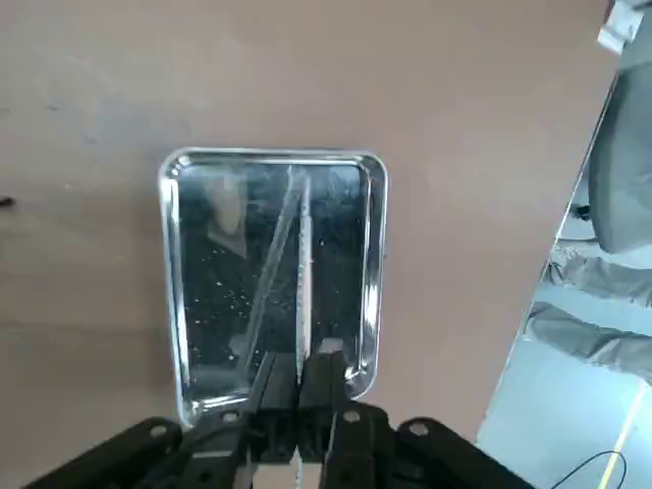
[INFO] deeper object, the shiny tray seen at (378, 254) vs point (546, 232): point (546, 232)
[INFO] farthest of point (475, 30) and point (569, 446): point (569, 446)
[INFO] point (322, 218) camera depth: 39.0 cm
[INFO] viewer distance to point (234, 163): 34.8 cm
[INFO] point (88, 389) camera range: 35.1 cm
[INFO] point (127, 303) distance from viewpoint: 34.6 cm
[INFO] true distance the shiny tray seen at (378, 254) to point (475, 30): 24.9 cm
